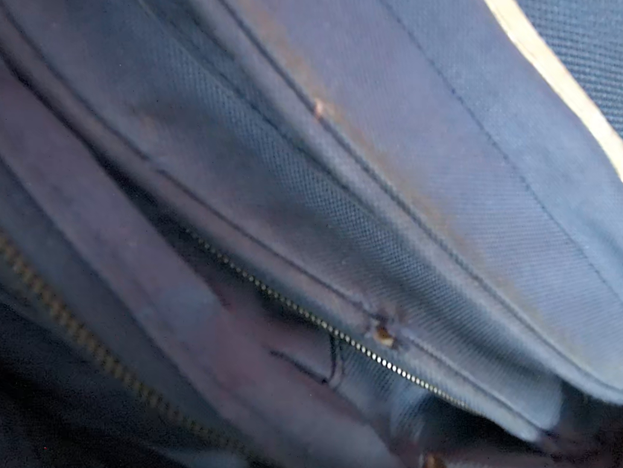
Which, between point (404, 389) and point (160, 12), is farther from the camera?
point (404, 389)

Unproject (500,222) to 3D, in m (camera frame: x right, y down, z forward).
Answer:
(0.044, -0.003, 0.088)

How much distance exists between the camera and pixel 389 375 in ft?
0.333

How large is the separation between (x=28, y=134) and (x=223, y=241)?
3.4cm

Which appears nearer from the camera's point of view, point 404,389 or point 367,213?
point 367,213

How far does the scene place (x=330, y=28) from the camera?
7.6 cm

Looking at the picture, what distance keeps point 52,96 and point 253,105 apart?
1.30 inches

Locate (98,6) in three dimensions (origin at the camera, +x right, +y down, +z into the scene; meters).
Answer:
(-0.035, -0.036, 0.078)

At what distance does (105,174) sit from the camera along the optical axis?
8.0 centimetres

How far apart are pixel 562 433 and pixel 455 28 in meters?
0.109

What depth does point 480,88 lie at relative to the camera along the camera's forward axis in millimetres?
83

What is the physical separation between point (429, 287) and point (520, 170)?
3.3cm

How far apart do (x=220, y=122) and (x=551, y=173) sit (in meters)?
0.074

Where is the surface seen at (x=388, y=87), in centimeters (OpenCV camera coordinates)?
(1.6, -2.7, 7.9)

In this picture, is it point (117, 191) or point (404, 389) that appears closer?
point (117, 191)

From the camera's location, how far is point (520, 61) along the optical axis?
0.275ft

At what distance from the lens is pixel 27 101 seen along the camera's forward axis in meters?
0.078

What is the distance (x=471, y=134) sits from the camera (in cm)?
8.5

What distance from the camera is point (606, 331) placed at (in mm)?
99

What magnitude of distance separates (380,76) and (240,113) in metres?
0.027

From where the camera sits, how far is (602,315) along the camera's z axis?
0.098 metres
